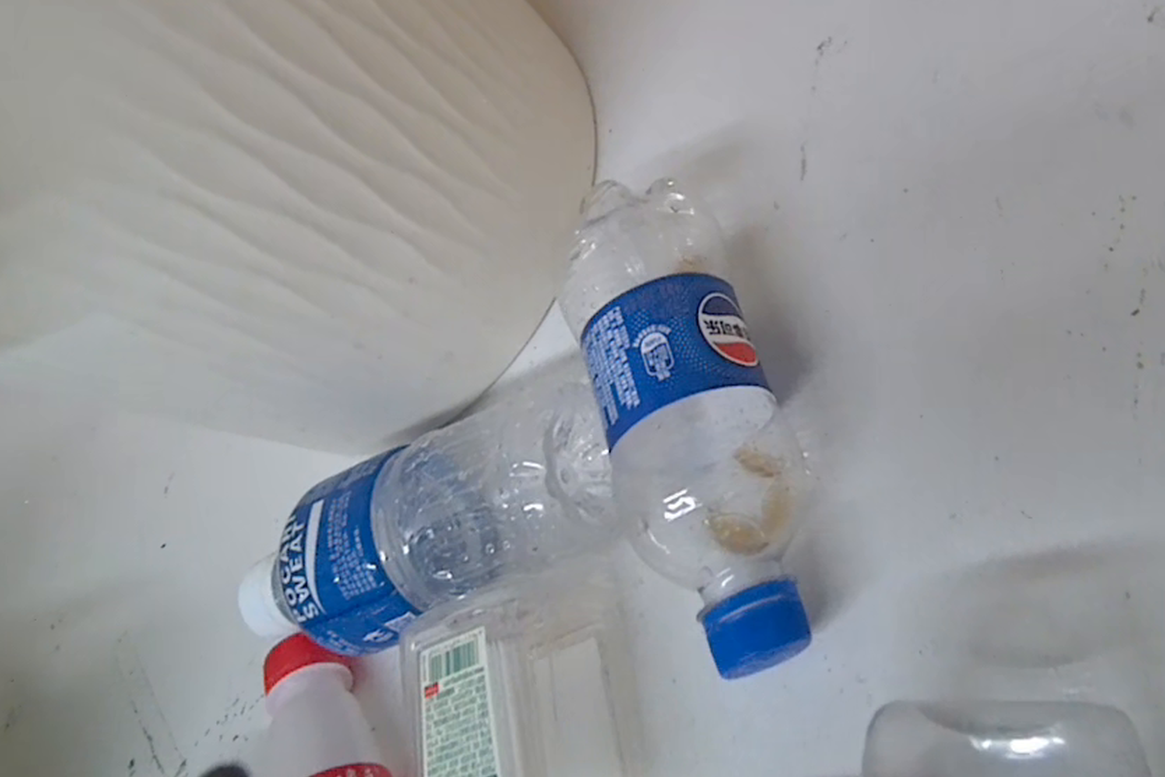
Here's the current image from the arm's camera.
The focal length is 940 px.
Prompt: I'm about to grab the labelled bottle at (471, 507). How wide is it in cm? Leave out the unit.
Response: 5.3

Prompt: Estimate the distance from the camera to the labelled bottle at (471, 507). [cm] Leave out the unit.
Response: 30.7

